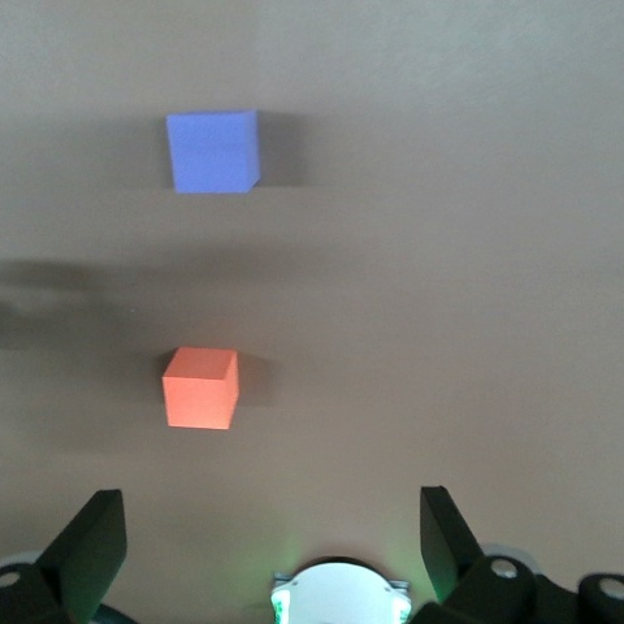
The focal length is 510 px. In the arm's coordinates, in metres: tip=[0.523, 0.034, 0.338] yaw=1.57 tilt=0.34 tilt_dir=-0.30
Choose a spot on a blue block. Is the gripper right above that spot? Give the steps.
Blue block: at (215, 146)
Going straight down, the gripper lands at: (327, 225)
Error right in the image ≈ -0.085 m
Error up in the image ≈ 0.077 m
Image right, in the arm's axes = (cos(yaw), sin(yaw)) = (cos(1.57), sin(1.57)) = (0.001, 1.000)
Image up, in the arm's axes = (-sin(yaw), cos(yaw)) = (-1.000, 0.001)
Move = error right × image right + error up × image up = -0.085 × (0.001, 1.000) + 0.077 × (-1.000, 0.001) = (-0.077, -0.085) m
New position = tip + move = (0.523, 0.034) + (-0.077, -0.085) = (0.446, -0.051) m
Distance to move = √((-0.077)² + (-0.085)²) = 0.115 m
Lined up (within 0.02 m)? 0.115 ≥ 0.02, so no
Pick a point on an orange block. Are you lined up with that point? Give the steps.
Orange block: at (200, 380)
Going straight down, the gripper lands at: (327, 225)
Error right in the image ≈ -0.119 m
Error up in the image ≈ -0.142 m
Image right, in the arm's axes = (cos(yaw), sin(yaw)) = (cos(1.57), sin(1.57)) = (0.001, 1.000)
Image up, in the arm's axes = (-sin(yaw), cos(yaw)) = (-1.000, 0.001)
Move = error right × image right + error up × image up = -0.119 × (0.001, 1.000) + (-0.142) × (-1.000, 0.001) = (0.142, -0.119) m
New position = tip + move = (0.523, 0.034) + (0.142, -0.119) = (0.665, -0.085) m
Distance to move = √(0.142² + (-0.119)²) = 0.185 m
Lined up (within 0.02 m)? 0.185 ≥ 0.02, so no
